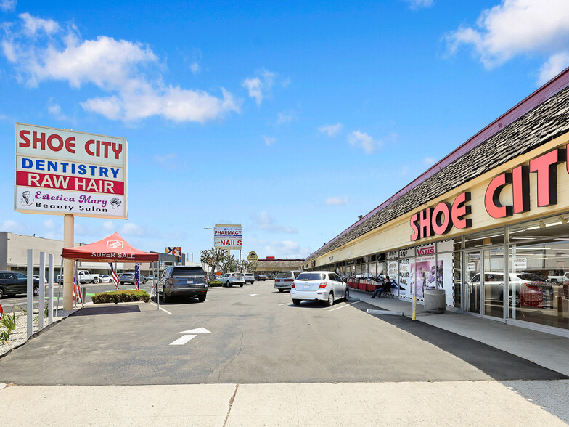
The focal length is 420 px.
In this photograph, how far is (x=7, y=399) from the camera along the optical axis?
5.83m

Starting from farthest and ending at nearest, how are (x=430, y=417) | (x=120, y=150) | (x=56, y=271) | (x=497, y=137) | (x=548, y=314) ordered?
(x=56, y=271), (x=120, y=150), (x=497, y=137), (x=548, y=314), (x=430, y=417)

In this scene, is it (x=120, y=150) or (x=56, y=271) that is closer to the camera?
(x=120, y=150)

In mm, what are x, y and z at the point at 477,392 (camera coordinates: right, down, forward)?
(2701, 2499, 5850)

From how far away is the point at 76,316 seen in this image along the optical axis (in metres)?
15.5

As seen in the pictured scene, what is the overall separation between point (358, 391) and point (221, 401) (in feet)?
6.24

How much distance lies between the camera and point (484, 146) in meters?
13.8

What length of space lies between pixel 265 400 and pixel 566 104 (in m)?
8.98

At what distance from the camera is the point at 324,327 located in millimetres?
12068

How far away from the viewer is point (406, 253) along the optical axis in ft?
71.5

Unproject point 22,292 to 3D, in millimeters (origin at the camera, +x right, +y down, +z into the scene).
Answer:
(-15786, 4742, 25262)

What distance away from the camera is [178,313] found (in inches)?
636

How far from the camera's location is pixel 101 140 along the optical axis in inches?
724

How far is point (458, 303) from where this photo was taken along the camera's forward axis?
51.1ft

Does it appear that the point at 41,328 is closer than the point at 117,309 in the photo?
Yes

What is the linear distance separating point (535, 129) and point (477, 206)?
2635 millimetres

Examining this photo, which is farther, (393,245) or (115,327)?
(393,245)

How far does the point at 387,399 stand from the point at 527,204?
19.2 ft

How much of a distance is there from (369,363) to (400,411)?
7.96 feet

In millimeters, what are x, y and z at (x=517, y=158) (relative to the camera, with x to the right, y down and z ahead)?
(5138, -1205, 9225)

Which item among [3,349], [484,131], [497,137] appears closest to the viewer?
[3,349]

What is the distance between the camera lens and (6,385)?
6535mm

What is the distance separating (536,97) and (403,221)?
7.49 meters
